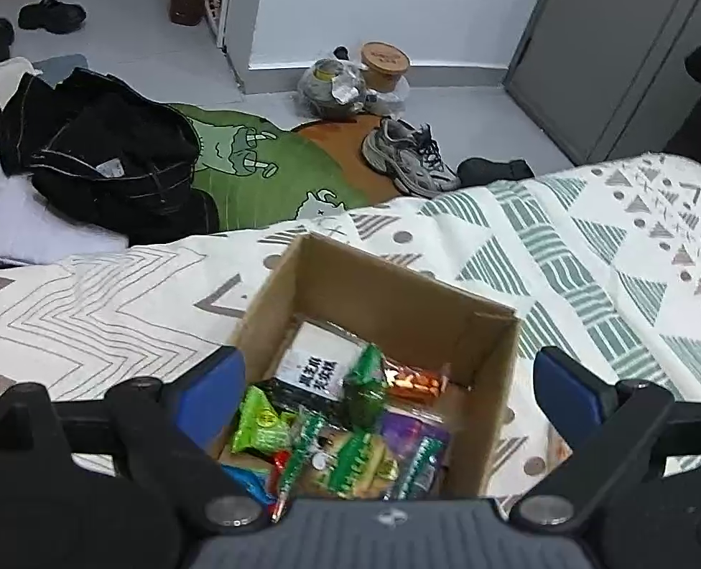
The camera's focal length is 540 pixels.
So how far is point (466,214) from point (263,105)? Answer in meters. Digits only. 0.946
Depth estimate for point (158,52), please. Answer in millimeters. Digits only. 1364
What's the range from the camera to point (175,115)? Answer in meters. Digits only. 1.009
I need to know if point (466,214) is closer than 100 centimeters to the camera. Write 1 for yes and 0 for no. 1
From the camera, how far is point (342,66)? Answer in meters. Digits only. 1.229
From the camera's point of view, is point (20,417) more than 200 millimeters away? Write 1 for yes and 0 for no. 0
